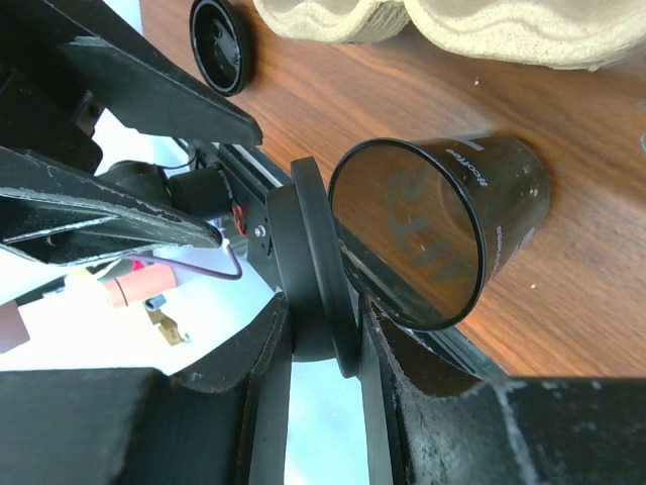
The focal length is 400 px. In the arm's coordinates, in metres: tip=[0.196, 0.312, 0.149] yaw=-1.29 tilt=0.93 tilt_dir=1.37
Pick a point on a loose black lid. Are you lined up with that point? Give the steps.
Loose black lid: at (223, 45)
Going straight down, the gripper lands at: (511, 206)
Offset right in the image ≈ -0.308 m
Offset up in the image ≈ 0.077 m
Image right, in the arm's axes = (cos(yaw), sin(yaw)) = (cos(-1.29), sin(-1.29)) = (0.277, -0.961)
Image up, in the arm's axes = (-sin(yaw), cos(yaw)) = (0.961, 0.277)
Move = offset right × image right + offset up × image up = -0.308 × (0.277, -0.961) + 0.077 × (0.961, 0.277) = (-0.011, 0.317) m
Goal = tip + move = (0.196, 0.312) + (-0.011, 0.317) = (0.185, 0.629) m
Length of the move = √((-0.011)² + 0.317²) = 0.317 m
Lined up (within 0.02 m)? 0.317 ≥ 0.02, so no
